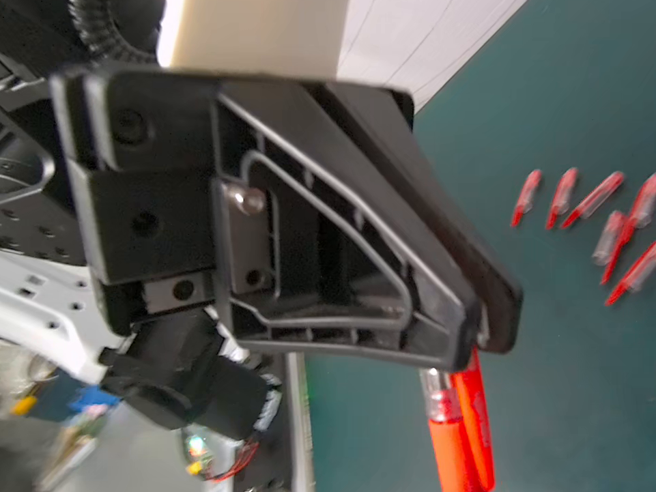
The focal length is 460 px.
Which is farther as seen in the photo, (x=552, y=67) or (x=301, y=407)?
(x=552, y=67)

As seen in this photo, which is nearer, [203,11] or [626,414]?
[203,11]

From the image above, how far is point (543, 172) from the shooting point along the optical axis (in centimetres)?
37.0

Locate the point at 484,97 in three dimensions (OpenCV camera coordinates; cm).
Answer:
(18.4, -15.9, 52.3)

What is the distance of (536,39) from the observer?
514 millimetres

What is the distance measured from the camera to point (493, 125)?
0.473 metres

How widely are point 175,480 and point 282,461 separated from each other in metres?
0.201

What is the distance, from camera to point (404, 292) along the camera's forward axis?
0.103 metres

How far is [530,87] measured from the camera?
466 millimetres

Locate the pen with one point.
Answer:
[461,479]

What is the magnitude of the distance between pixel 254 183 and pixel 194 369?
301 millimetres

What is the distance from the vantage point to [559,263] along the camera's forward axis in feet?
0.985

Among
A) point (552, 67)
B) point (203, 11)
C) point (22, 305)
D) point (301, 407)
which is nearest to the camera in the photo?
point (203, 11)

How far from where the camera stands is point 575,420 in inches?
8.96

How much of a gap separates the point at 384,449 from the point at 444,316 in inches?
10.16

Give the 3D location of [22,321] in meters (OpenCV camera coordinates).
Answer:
(-0.217, 0.055, 0.393)

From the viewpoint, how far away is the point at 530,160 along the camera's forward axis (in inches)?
15.49

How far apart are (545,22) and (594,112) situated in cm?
21.4
